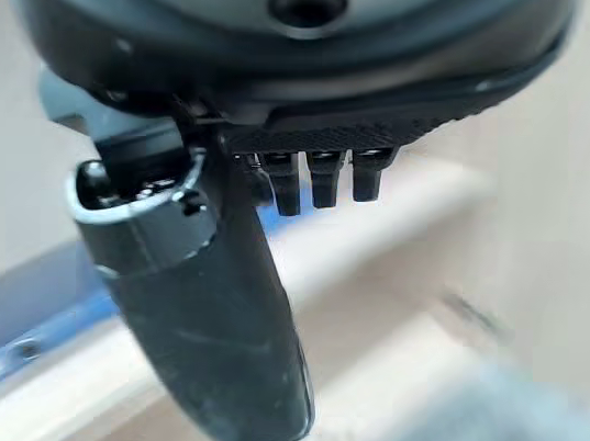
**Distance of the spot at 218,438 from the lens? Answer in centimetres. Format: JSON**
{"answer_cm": 8.2}

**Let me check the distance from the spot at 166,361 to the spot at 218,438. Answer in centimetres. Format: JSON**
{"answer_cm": 3.0}

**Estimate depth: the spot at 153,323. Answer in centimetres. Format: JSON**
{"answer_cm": 6.4}

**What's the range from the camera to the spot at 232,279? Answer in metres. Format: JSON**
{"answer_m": 0.064}

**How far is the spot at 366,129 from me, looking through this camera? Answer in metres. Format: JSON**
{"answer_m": 0.074}

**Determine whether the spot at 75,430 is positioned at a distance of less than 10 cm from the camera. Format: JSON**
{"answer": false}

